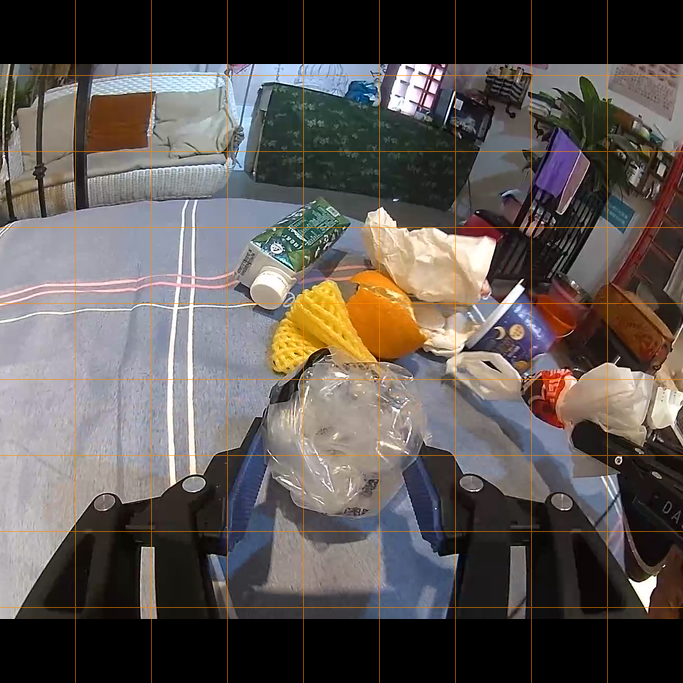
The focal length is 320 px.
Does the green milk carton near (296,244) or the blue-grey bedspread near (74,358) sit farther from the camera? Probably the green milk carton.
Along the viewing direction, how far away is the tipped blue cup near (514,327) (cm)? 24.3 cm, roughly.
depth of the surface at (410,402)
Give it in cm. The camera is 10.5 cm from the surface at (410,402).
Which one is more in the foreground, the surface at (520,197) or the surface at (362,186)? The surface at (520,197) sits closer.
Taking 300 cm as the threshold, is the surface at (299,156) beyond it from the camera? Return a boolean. false
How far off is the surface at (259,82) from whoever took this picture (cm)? Estimated at 168.3 cm.
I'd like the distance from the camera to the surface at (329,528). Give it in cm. That's 13.8 cm.
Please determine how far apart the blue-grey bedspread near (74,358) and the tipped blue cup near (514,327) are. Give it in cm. I'd say 34.3 cm.
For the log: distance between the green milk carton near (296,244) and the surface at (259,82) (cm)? About 236.5 cm apart.
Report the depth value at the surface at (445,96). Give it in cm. Somewhere near 202.6 cm.
